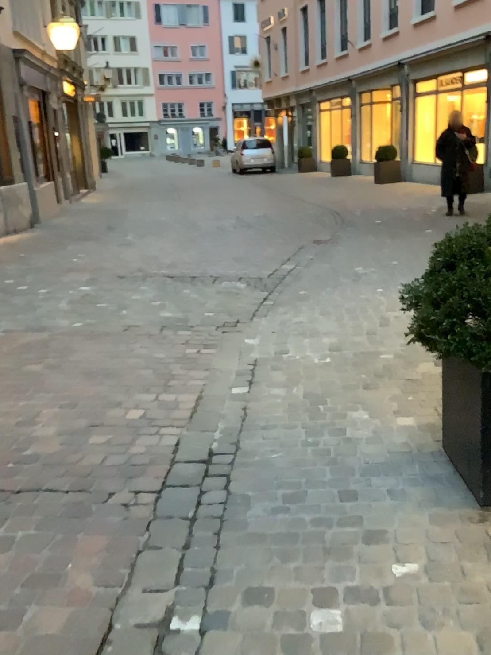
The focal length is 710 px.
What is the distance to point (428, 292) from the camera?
97.9 inches

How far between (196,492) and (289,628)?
0.91 m

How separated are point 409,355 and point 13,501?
2.41 meters

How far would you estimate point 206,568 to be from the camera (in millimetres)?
2252

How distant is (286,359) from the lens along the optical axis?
14.1 ft

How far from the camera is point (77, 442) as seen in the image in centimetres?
324

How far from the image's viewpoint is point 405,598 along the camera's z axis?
2.01 meters

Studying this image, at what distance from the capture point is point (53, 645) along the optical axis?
6.31 ft

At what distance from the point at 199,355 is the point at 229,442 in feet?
4.33

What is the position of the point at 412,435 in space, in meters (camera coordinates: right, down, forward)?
(0.74, 0.48, 3.11)

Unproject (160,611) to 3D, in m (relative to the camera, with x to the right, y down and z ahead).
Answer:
(-0.25, 0.83, 2.05)

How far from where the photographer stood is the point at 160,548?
2.38 metres

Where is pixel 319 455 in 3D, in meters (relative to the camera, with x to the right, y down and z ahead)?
(0.32, 0.55, 3.00)

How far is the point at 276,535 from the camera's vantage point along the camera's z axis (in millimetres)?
2408

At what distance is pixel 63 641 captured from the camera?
1935 mm

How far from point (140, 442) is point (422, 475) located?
127cm
